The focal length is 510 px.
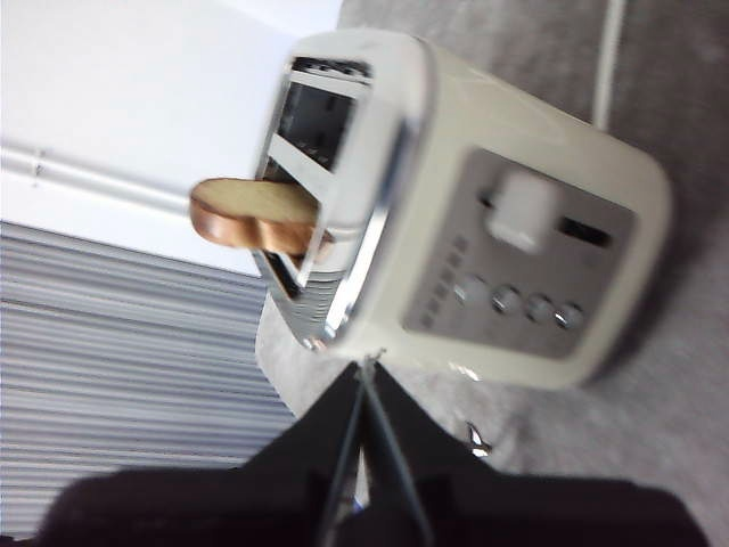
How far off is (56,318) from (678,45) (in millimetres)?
1303

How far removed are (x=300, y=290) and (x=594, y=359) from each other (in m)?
0.159

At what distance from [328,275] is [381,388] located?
0.422 ft

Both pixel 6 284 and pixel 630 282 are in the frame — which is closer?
pixel 630 282

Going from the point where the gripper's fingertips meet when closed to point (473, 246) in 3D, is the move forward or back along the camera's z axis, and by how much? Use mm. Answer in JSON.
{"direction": "forward", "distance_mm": 87}

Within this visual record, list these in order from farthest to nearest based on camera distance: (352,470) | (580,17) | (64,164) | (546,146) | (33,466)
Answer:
1. (33,466)
2. (64,164)
3. (580,17)
4. (546,146)
5. (352,470)

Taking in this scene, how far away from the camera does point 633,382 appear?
0.285 metres

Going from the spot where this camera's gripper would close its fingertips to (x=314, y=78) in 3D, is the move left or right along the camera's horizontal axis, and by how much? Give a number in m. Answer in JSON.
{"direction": "left", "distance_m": 0.036}

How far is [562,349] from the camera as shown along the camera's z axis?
26.2 centimetres

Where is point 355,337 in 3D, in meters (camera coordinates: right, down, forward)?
(-0.008, 0.030, 0.229)

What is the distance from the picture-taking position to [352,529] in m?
0.087

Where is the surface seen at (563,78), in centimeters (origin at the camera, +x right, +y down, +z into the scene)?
(14.0, -14.3, 38.1)

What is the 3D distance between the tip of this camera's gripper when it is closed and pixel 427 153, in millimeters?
104

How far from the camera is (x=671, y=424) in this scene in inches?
10.36

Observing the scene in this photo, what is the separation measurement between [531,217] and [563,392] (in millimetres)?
177

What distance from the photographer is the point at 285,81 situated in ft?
1.227

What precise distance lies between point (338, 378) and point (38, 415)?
1.473 metres

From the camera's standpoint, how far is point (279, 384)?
0.782 metres

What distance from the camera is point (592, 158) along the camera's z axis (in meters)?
0.227

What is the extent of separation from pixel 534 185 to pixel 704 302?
0.137m

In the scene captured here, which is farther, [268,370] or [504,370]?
[268,370]

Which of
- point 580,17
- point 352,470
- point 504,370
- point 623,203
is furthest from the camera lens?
point 580,17

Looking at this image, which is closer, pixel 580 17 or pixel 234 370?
pixel 580 17

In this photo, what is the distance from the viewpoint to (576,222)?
23.0 cm

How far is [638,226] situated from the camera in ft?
0.807

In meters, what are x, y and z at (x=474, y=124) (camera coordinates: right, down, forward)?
(0.040, -0.059, 0.205)

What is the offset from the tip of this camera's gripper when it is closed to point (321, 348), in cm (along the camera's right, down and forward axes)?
(-2.4, 1.0, 10.6)
